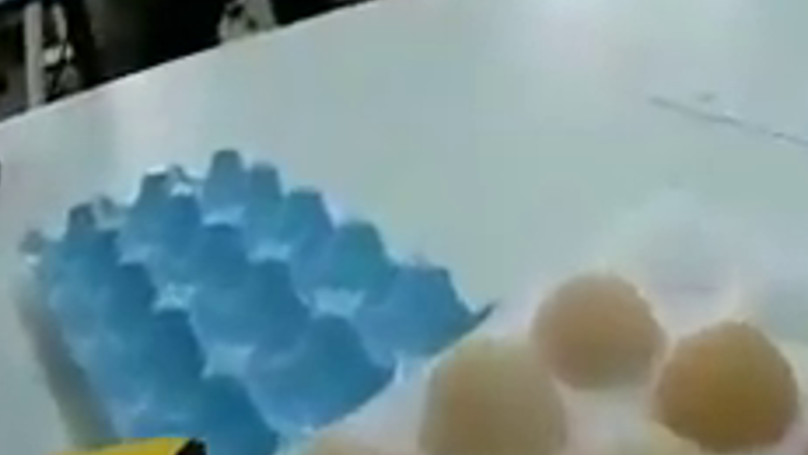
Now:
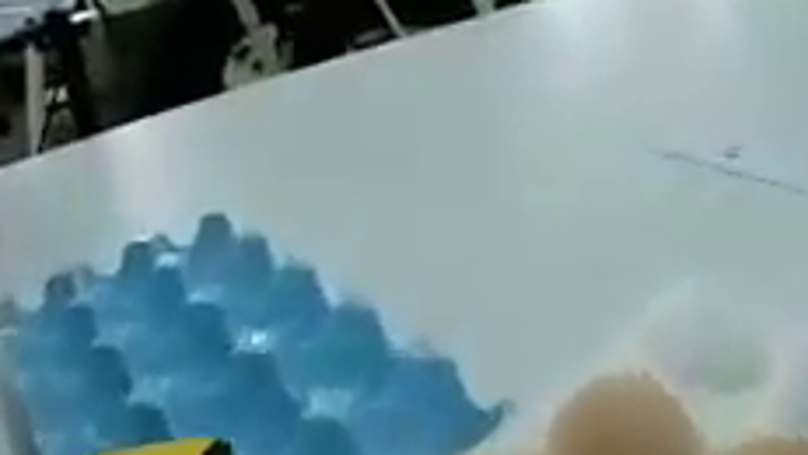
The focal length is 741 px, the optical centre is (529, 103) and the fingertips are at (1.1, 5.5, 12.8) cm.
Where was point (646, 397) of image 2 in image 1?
[618, 297]
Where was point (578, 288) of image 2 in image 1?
[561, 214]
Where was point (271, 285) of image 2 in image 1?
[281, 208]
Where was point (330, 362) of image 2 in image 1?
[337, 270]
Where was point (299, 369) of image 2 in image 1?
[308, 277]
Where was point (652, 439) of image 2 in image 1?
[622, 332]
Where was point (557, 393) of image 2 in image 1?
[539, 292]
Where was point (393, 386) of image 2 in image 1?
[393, 291]
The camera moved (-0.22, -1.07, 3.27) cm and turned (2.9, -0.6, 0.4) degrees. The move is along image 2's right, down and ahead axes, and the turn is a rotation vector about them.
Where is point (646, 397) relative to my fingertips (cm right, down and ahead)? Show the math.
Match in image 1: (618, 297)
Lens distortion: too large to triangulate
Depth ≈ 20.1 cm
Right of the camera ≈ 3.4 cm
Down from the camera ≈ 8.5 cm
Offset = (right, down, depth) - fingertips = (3.4, 8.5, 20.1) - (1.1, 5.5, 12.8) = (2.3, 3.0, 7.3) cm
Is that point where the fingertips would close? no
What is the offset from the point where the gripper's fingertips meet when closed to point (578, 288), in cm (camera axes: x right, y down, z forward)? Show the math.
Match in image 1: (561, 214)
Lens distortion: too large to triangulate
Depth ≈ 34.9 cm
Right of the camera ≈ 2.4 cm
Down from the camera ≈ 8.9 cm
Offset = (right, down, depth) - fingertips = (2.4, 8.9, 34.9) - (1.1, 5.5, 12.8) = (1.3, 3.4, 22.1) cm
Is that point where the fingertips would close? no
